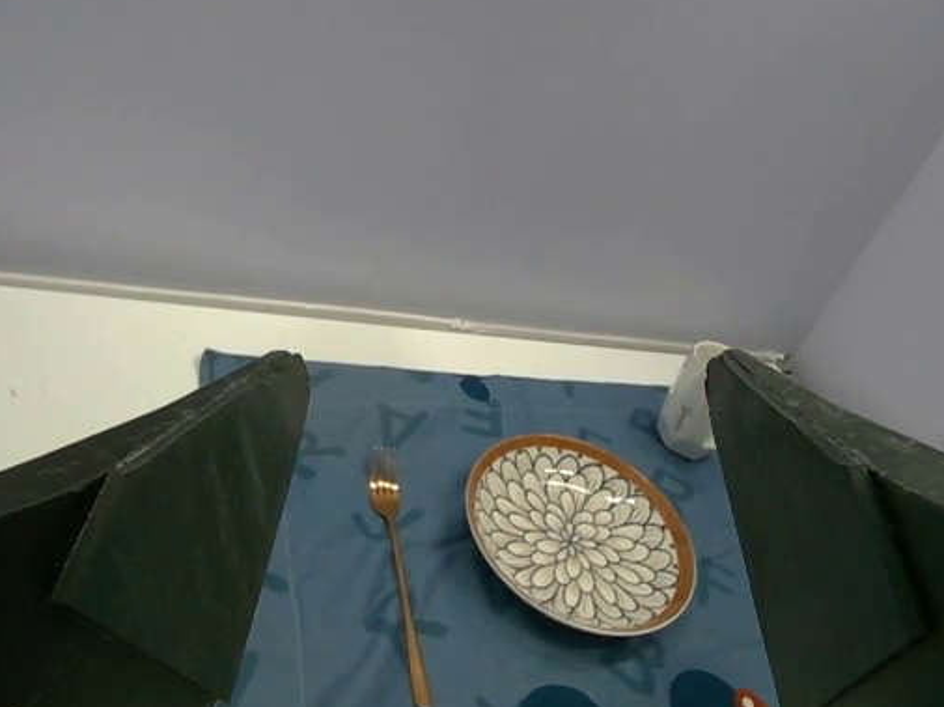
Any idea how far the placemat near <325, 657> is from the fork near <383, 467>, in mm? About 173 millimeters
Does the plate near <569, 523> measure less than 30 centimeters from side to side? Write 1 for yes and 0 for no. 1
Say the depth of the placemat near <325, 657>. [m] About 0.466 meters
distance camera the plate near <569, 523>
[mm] About 638 millimeters
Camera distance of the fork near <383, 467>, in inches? About 24.3 inches
